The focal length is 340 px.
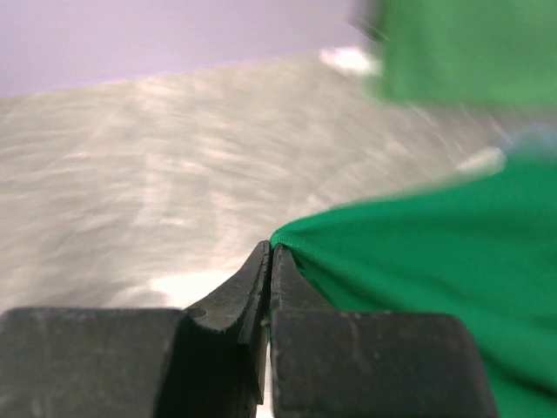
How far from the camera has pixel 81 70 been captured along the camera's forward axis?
63.8 cm

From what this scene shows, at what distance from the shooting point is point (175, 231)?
1.736ft

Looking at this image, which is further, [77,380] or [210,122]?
[210,122]

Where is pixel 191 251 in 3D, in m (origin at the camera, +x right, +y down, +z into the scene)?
(-0.141, 0.066, 0.513)

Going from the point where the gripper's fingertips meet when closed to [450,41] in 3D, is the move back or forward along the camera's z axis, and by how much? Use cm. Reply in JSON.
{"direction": "forward", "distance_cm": 17.2}

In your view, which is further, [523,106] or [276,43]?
[276,43]

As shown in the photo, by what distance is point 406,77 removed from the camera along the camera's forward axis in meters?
0.373

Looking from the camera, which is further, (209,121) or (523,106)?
(209,121)

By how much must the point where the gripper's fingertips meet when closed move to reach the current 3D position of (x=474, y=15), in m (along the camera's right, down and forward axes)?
(0.169, -0.185, 0.144)

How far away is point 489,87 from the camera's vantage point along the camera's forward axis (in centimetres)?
37.0

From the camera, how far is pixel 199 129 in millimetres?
581

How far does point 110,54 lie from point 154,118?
0.134 meters

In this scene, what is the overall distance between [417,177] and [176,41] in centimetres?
44.5

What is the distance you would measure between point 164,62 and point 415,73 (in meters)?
0.452

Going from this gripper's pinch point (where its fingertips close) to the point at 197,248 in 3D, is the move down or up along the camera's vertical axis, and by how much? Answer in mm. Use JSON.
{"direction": "down", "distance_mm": 43}

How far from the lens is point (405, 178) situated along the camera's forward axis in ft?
1.574

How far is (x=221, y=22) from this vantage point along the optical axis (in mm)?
529

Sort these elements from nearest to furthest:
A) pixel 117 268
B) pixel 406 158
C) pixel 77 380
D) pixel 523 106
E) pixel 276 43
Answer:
pixel 77 380 < pixel 523 106 < pixel 406 158 < pixel 117 268 < pixel 276 43

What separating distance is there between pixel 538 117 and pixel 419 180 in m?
0.185

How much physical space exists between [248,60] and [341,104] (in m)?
0.193

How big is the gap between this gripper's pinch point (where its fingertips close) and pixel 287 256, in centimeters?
2.7

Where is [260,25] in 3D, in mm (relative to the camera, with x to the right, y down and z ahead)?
(-39, -286, 534)

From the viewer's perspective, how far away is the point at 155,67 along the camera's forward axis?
2.052ft

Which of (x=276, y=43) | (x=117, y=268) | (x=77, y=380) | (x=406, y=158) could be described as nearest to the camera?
(x=77, y=380)

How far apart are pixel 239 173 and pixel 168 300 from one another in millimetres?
217

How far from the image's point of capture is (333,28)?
1.761 feet

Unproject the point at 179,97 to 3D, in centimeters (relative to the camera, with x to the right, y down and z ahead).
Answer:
(-19.1, -19.7, 61.2)
